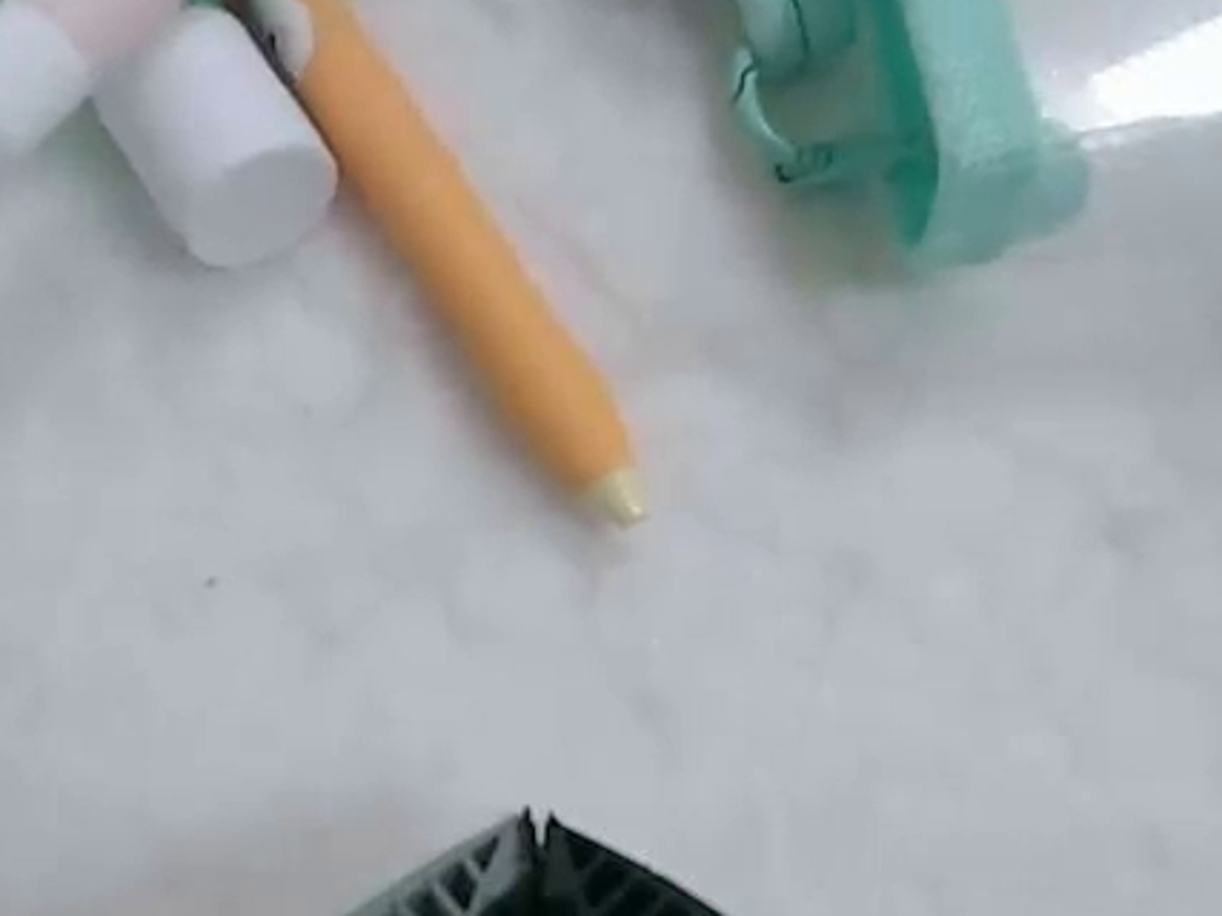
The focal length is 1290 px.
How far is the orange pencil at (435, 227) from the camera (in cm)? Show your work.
Real size ≈ 1.2 cm
Edge pixels: (395, 254), (479, 199)
Size in pixels = √((479 - 395)² + (254 - 199)²) = 100 px
Distance = focal length · real size / size in pixels = 1290 · 1.2 / 100 = 15.5 cm
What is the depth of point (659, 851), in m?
0.144
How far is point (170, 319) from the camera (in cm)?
16.0
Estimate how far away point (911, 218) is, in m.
0.145
